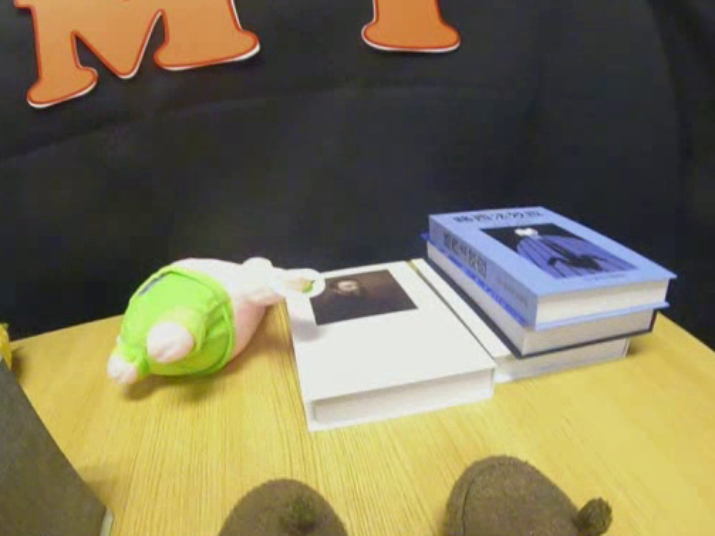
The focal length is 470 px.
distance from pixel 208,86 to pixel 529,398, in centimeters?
62.3 centimeters
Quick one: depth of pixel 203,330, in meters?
0.378 meters
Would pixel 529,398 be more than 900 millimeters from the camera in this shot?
no
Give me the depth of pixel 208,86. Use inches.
24.6 inches
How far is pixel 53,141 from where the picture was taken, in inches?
23.3 inches
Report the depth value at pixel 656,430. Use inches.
11.7 inches
